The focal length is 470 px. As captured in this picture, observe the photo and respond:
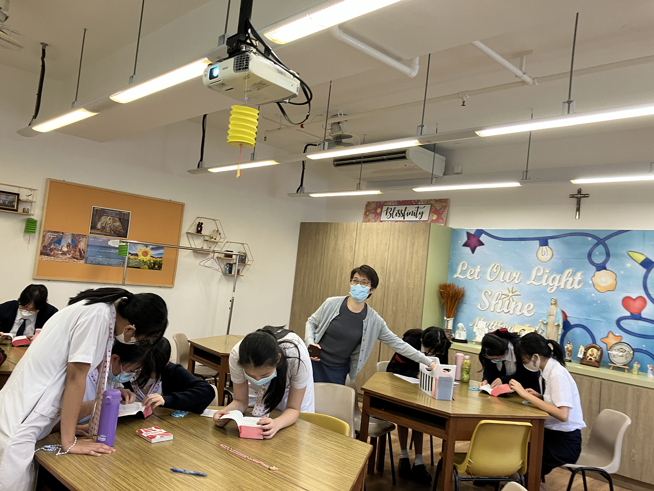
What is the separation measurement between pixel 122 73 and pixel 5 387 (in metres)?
3.35

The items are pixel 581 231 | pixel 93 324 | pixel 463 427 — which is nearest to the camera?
pixel 93 324

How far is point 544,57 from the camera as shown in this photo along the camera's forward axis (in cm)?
383

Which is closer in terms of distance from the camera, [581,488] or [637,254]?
[581,488]

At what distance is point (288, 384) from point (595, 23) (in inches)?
124

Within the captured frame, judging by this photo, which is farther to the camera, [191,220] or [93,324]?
[191,220]

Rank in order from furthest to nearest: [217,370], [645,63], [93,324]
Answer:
[217,370]
[645,63]
[93,324]

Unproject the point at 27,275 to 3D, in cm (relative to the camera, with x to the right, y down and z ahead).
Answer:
(-342, 34, 538)

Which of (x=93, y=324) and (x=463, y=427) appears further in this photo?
(x=463, y=427)

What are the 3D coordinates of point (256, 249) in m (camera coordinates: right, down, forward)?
(-1.13, 0.06, 7.50)

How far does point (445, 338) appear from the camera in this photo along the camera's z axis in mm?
4043

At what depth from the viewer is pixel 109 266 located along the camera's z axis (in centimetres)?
601

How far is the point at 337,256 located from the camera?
7254 millimetres

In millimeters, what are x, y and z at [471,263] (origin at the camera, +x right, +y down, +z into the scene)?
(1931, 239, 6285)

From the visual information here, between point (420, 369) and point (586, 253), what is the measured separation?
2.95 m

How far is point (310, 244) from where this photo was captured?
25.5ft

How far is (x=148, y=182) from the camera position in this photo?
634 cm

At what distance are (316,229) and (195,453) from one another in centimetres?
588

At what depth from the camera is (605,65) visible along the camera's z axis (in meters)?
3.62

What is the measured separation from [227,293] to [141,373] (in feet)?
16.0

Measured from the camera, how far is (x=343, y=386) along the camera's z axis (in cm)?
317

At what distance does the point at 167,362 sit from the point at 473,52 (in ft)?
10.7

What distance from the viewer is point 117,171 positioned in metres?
6.04
